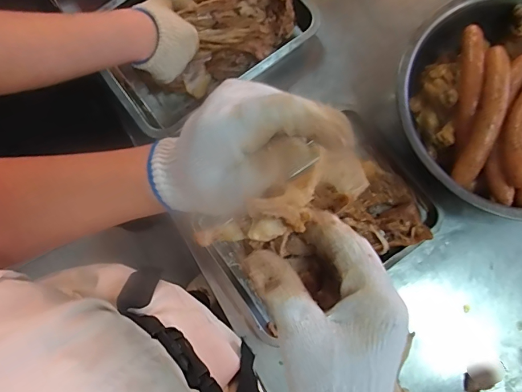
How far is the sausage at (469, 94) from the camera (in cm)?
58.3
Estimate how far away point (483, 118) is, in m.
0.55
